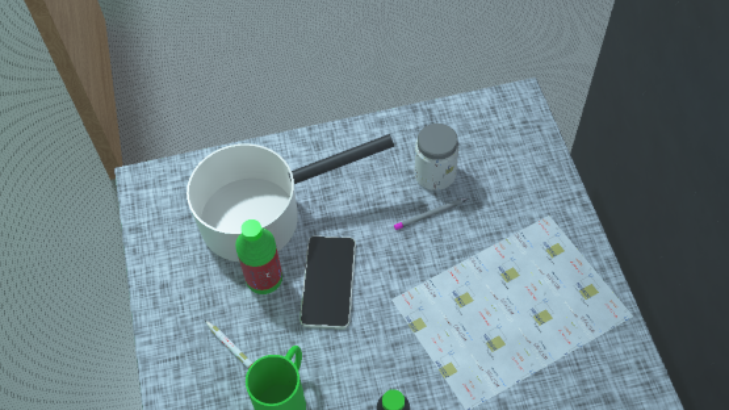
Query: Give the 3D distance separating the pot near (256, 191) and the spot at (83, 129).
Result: roughly 1.34 metres
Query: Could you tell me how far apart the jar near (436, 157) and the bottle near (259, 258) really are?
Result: roughly 0.33 metres
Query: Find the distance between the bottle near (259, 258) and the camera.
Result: roughly 1.32 metres
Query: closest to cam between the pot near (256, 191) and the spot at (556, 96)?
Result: the pot near (256, 191)
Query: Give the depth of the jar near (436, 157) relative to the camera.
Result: roughly 1.42 metres
